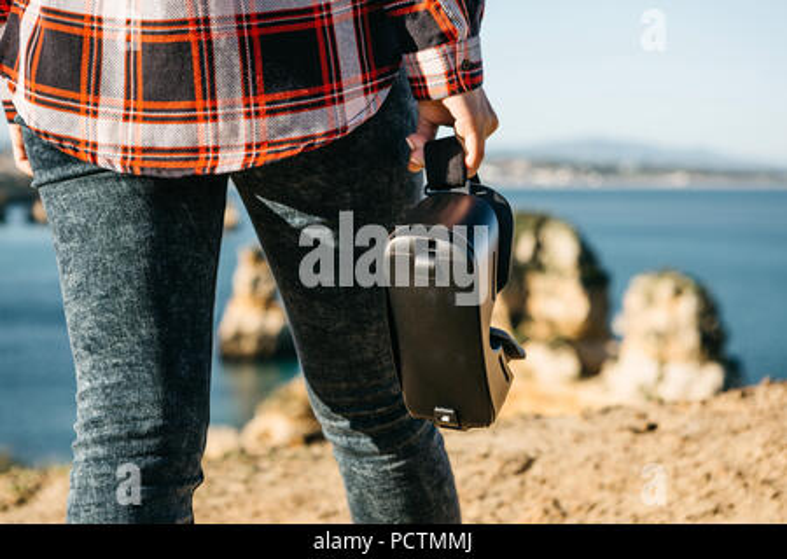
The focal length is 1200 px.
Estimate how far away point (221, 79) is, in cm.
99.7
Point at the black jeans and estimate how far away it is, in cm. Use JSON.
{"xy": [172, 324], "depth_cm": 101.7}
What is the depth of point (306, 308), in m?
1.156
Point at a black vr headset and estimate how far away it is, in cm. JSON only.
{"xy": [452, 296], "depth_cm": 103.5}
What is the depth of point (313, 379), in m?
1.201
